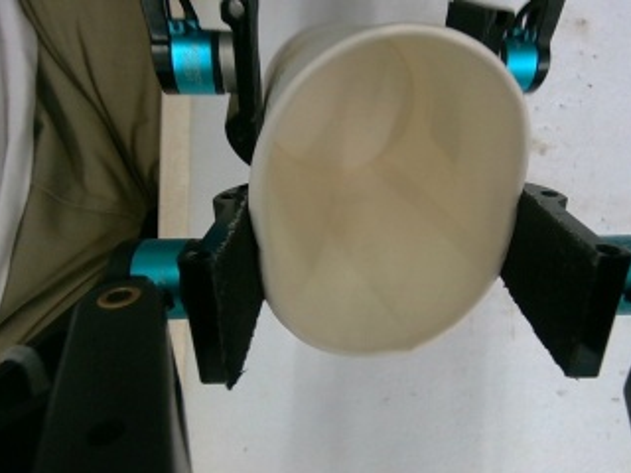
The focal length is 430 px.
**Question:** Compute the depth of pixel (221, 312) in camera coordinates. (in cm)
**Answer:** 8

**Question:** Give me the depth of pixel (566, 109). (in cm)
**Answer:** 22

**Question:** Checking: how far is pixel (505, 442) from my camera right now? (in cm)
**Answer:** 21

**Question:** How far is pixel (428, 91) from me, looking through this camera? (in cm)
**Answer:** 11

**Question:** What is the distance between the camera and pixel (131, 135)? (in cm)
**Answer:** 32

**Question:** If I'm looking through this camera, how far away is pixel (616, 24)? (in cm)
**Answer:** 23

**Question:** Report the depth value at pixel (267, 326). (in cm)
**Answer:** 21

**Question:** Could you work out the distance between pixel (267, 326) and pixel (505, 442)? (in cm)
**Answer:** 14

